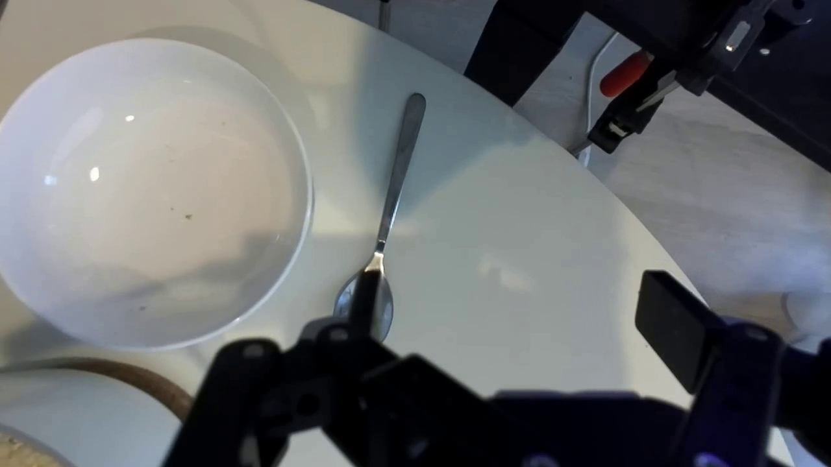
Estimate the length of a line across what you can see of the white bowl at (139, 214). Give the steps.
Physical span ≈ 17.8 cm
Edge pixels: (155, 39), (155, 349)
Span in pixels = 349 - 39 = 310 px
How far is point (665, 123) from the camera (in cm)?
122.9
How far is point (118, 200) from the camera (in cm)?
30.9
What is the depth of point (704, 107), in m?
1.244
